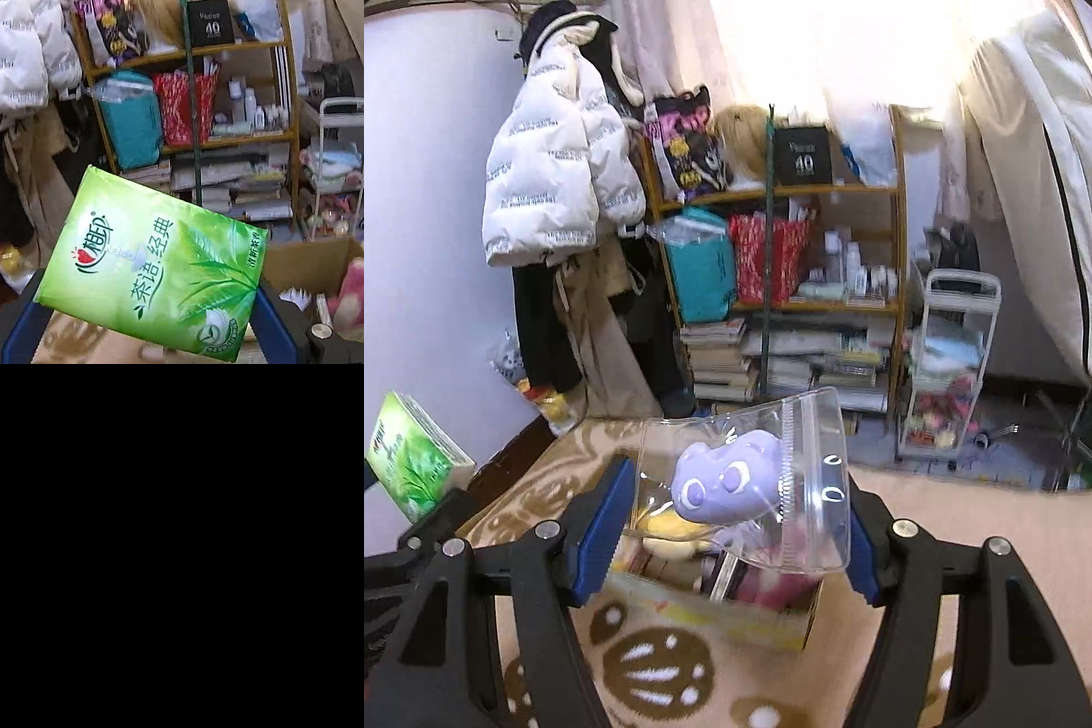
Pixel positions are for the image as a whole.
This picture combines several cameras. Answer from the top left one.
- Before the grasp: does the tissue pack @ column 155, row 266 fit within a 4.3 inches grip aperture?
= yes
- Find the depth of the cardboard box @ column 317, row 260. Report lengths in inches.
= 13.0
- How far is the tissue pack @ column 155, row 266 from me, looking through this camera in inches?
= 3.6
